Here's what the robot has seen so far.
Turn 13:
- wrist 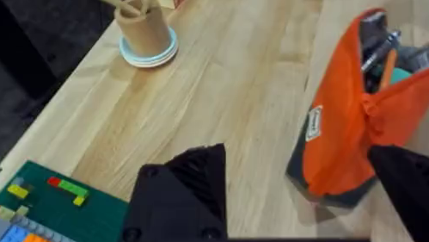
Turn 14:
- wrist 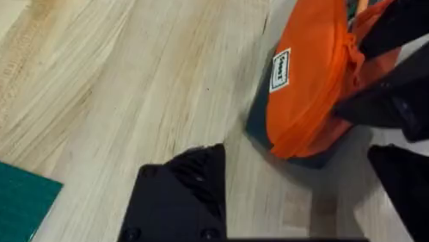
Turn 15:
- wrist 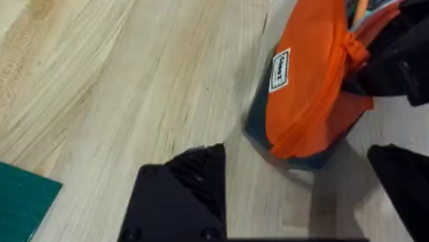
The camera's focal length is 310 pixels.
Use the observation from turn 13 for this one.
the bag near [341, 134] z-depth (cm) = 27.0
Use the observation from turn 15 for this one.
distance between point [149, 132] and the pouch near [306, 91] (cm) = 13.2
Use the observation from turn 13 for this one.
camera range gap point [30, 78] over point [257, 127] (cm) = 101.4
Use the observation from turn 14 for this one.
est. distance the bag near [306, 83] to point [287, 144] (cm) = 4.8
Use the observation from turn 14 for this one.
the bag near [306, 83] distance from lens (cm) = 23.1
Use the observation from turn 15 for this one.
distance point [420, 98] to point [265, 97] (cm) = 12.5
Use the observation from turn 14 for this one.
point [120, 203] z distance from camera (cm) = 23.8
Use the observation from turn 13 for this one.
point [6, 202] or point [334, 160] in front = point [334, 160]
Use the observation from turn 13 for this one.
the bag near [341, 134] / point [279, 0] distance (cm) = 32.3
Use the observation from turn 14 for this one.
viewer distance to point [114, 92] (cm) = 27.9
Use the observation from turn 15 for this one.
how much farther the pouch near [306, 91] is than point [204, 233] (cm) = 12.2
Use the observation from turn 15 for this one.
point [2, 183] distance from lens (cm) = 23.0
